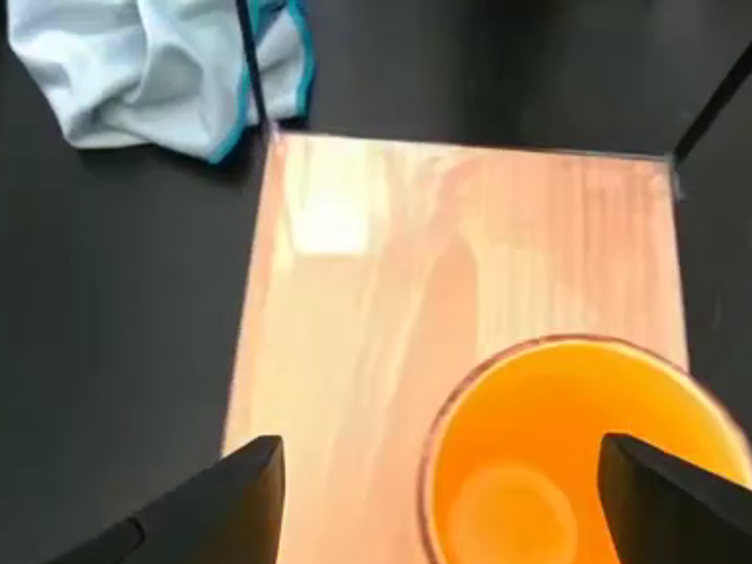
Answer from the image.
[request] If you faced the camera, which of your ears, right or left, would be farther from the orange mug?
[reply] right
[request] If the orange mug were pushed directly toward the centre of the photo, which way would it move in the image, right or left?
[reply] left
